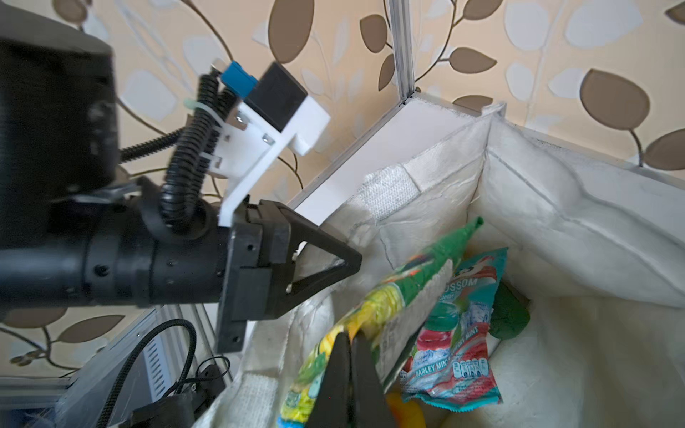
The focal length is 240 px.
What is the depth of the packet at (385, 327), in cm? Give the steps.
Physical size ≈ 2.5 cm
Opposite edges: (360, 303), (405, 346)
Size in the image = sqrt((405 - 360)^2 + (346 - 303)^2) = 62 px
Distance = focal length * physical size / size in the image = 240 * 2.5 / 62 = 9.7 cm
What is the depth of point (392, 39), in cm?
61.1
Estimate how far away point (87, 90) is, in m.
0.092
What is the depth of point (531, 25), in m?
0.413
